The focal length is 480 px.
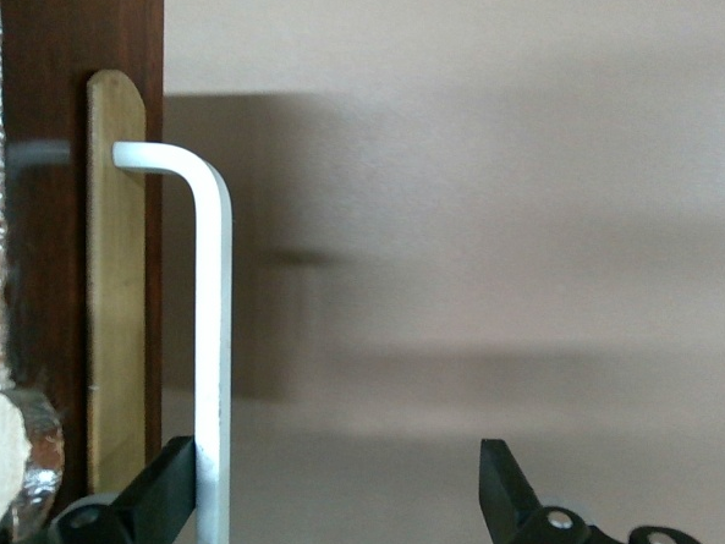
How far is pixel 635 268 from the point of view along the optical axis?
265 millimetres

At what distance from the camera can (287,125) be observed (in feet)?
0.910

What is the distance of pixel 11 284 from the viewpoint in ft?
0.386

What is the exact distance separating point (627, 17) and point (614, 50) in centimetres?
1.9

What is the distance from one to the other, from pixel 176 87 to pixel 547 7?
0.717 ft

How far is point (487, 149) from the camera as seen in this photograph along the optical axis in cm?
26.8

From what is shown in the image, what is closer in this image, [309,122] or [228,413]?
[228,413]

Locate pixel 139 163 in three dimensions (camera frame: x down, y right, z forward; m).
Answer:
(-0.033, -0.068, 0.145)

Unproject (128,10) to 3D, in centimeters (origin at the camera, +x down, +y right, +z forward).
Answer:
(-8.9, -8.0, 16.1)

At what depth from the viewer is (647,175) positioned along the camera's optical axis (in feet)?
0.859

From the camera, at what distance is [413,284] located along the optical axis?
0.905ft

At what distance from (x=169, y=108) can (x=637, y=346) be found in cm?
30.7

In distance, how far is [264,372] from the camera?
0.286 m

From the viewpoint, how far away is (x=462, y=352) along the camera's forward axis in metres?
0.276

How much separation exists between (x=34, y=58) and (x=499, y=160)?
0.218 m

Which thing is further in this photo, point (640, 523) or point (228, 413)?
point (640, 523)

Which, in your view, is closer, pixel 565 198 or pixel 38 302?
pixel 38 302

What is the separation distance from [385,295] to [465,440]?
0.322 ft

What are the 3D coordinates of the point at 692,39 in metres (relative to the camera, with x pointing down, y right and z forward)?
(-0.129, 0.183, 0.256)

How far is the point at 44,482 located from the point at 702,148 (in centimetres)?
32.8

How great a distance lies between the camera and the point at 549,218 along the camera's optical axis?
0.878ft
